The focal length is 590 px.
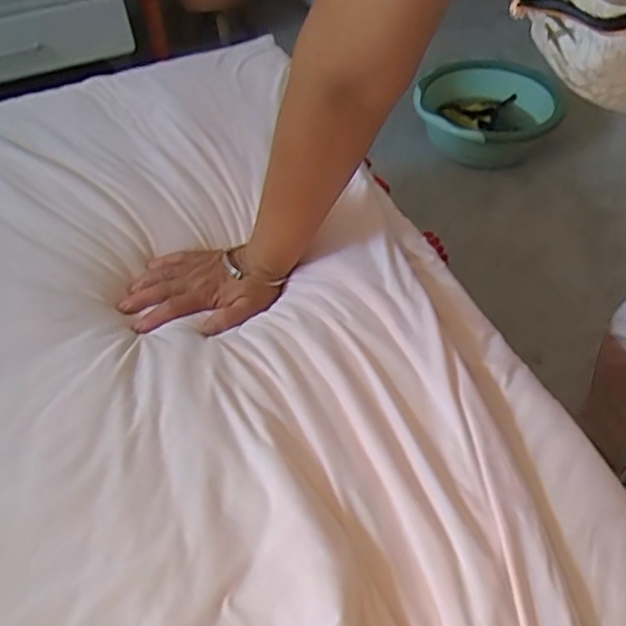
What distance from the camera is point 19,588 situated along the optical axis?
0.398m

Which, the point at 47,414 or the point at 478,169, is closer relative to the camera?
the point at 47,414

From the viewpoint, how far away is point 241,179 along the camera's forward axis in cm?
67.4

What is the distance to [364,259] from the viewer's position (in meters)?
0.582

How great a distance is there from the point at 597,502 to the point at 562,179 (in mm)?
1145

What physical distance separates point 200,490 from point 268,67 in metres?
0.590

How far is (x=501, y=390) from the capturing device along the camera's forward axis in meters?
0.495

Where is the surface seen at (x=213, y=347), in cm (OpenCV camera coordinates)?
(-9.0, 3.1, 53.6)

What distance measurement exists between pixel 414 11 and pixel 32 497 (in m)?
0.428

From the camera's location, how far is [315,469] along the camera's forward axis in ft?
1.459

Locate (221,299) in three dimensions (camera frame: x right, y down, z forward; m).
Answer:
(-0.092, -0.014, 0.591)

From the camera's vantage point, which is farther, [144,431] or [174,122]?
[174,122]

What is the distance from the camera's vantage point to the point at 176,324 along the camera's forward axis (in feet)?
1.906

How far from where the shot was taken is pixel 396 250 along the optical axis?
0.570 metres

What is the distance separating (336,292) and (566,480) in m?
0.255

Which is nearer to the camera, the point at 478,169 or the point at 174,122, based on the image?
the point at 174,122

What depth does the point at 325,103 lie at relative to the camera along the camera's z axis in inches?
17.09

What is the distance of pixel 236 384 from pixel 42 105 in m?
0.554

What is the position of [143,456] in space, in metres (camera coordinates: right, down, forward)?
(-0.130, 0.111, 0.457)

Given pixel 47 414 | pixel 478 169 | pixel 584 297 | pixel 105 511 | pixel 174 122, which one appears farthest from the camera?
pixel 478 169

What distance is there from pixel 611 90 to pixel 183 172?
50.5 centimetres

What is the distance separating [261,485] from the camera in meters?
0.433

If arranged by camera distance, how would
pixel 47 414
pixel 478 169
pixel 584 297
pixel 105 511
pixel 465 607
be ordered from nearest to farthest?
1. pixel 465 607
2. pixel 105 511
3. pixel 47 414
4. pixel 584 297
5. pixel 478 169
